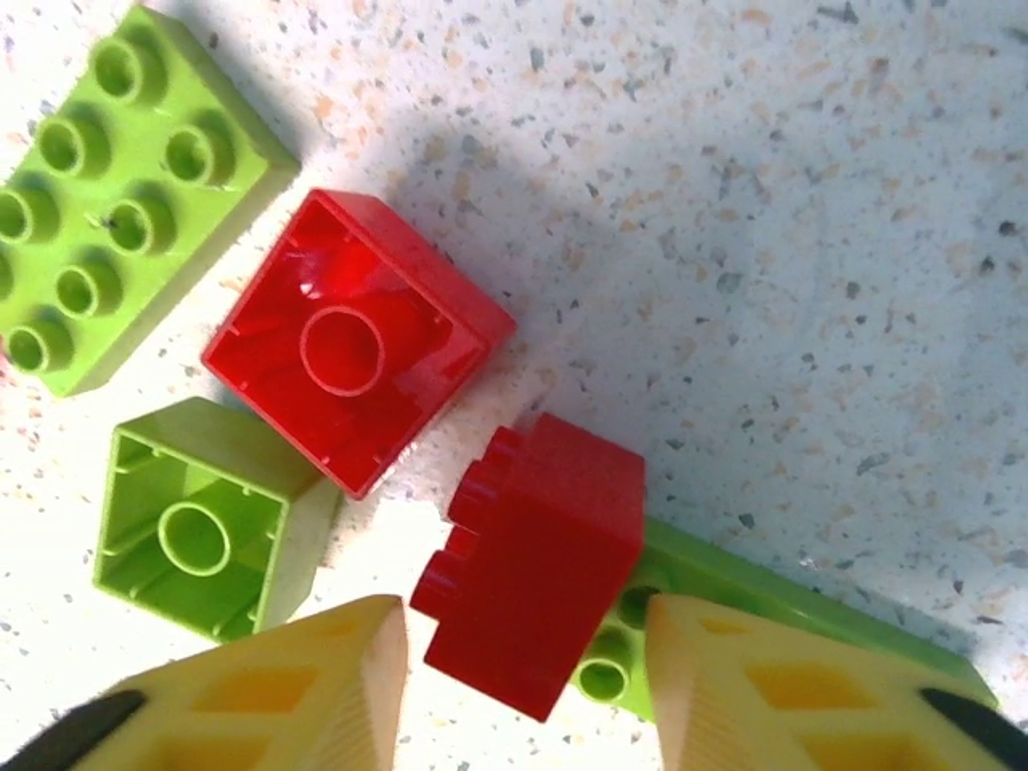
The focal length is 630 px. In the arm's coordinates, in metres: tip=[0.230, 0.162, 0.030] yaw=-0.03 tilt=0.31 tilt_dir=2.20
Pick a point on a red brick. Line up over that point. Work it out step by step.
Red brick: pixel (538, 548)
Going straight down, the gripper lands at: (525, 625)
Offset right in the picture ≈ 0.004 m
Offset up in the picture ≈ 0.017 m
Picture right, in the arm's axes = (cos(yaw), sin(yaw)) = (cos(-0.03), sin(-0.03)) = (1.000, -0.030)
Picture up, in the arm's axes = (-sin(yaw), cos(yaw)) = (0.030, 1.000)
Move = offset right · picture right + offset up · picture up = 0.004 · (1.000, -0.030) + 0.017 · (0.030, 1.000) = (0.005, 0.017) m
New position = tip + move = (0.230, 0.162) + (0.005, 0.017) = (0.235, 0.179) m
Distance to move = √(0.005² + 0.017²) = 0.018 m
Lined up before moving (within 0.02 m)? 0.018 < 0.02, so yes
